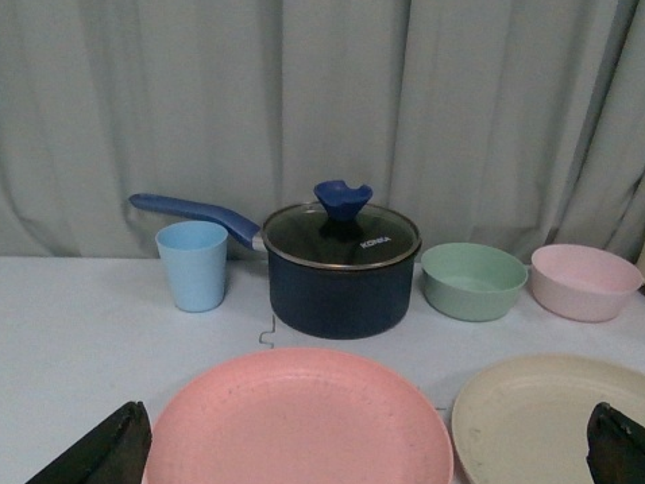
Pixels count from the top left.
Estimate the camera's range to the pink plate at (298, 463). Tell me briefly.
It's about 42.1 centimeters away.
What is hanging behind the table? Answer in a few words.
A grey curtain
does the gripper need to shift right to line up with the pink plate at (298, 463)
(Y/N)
N
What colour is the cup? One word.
Blue
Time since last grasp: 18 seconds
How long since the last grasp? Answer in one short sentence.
The last grasp was 18 seconds ago.
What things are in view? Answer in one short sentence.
There is a cup, a lidded saucepan, two bowls and two plates on a white table in front of a curtain.
